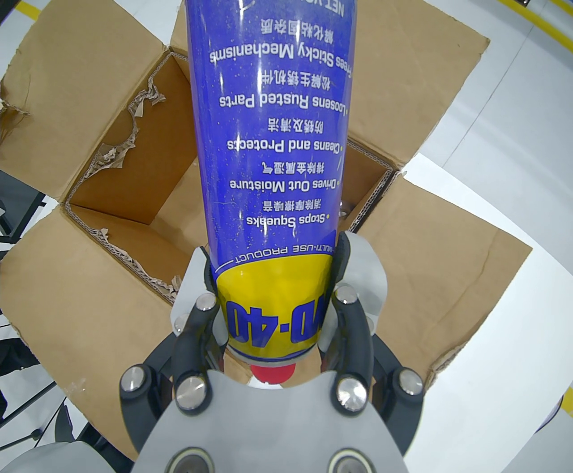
The spray can at (x=268, y=133) or the spot at pixel (x=321, y=280): which one is farther away from the camera? Answer: the spot at pixel (x=321, y=280)
camera distance: the spot at pixel (x=247, y=195) less than the spot at pixel (x=493, y=372)? Answer: yes
Give me the range from the camera to the spot at pixel (x=68, y=133). Round it. Answer: ~23 centimeters
Relative to the camera, is the spot at pixel (x=498, y=271) farther off than the spot at pixel (x=459, y=410)? Answer: no
